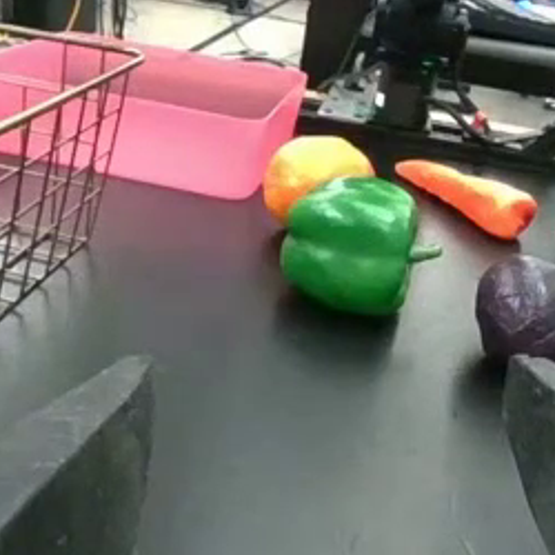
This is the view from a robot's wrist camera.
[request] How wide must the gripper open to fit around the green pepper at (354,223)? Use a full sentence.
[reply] Side to side, the width of the green pepper at (354,223) is about 75mm.
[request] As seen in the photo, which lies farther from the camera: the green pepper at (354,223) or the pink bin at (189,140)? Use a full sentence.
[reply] For the green pepper at (354,223) versus the pink bin at (189,140), the deeper object is the pink bin.
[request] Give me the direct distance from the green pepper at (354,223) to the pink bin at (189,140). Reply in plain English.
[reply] Straight-line distance, the green pepper at (354,223) to the pink bin at (189,140): 196mm.
